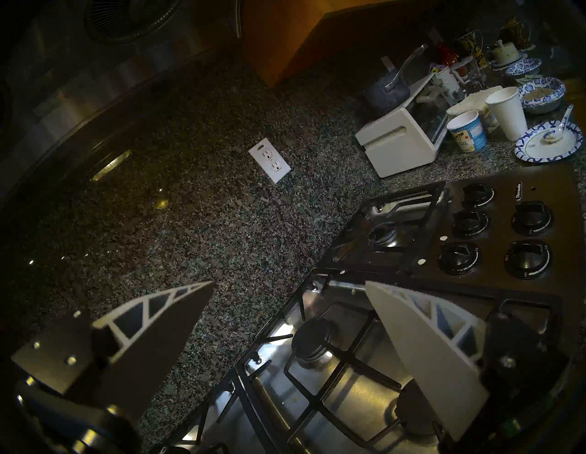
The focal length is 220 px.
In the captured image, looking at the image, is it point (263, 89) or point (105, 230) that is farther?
point (263, 89)

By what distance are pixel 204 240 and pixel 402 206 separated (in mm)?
482

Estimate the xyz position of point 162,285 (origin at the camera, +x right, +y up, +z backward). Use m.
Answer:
(-0.275, -0.130, -0.460)

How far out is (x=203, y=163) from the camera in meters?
0.520

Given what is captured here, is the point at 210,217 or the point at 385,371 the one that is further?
the point at 210,217

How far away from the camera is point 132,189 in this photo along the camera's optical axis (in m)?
0.446

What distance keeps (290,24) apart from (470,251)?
0.572 m

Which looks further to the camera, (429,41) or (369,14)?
(429,41)

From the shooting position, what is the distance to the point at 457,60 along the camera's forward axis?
1013 mm

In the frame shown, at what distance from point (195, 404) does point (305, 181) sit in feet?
2.113

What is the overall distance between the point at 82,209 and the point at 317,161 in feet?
1.989

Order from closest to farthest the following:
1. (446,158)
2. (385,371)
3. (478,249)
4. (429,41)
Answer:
(385,371)
(478,249)
(446,158)
(429,41)

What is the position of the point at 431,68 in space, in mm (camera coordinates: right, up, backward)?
(765, 844, -1017)

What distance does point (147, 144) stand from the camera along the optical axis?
0.464 m

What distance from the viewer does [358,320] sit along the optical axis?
34.1 cm

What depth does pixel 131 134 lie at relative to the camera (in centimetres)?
44.8

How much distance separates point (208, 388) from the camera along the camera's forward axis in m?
0.477

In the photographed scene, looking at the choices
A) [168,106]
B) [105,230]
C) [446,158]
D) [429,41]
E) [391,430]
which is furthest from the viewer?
[429,41]

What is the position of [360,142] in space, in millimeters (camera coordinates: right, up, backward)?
(241, 281, -736)

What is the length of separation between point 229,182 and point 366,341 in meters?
0.447

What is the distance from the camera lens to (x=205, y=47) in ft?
1.605

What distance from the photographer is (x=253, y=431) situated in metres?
0.294

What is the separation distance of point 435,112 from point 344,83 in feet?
1.073
